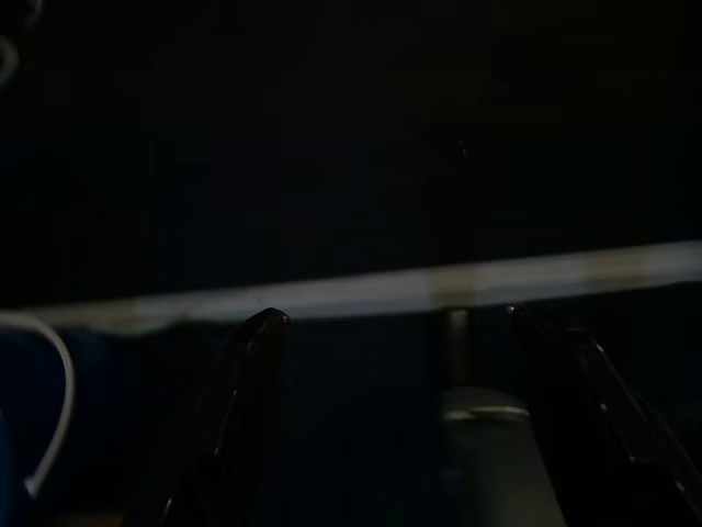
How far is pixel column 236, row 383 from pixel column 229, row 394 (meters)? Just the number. 0.003
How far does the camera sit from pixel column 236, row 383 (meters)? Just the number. 0.076
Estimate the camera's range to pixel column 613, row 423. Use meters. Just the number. 0.067
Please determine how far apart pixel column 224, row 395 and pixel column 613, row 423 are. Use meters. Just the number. 0.061
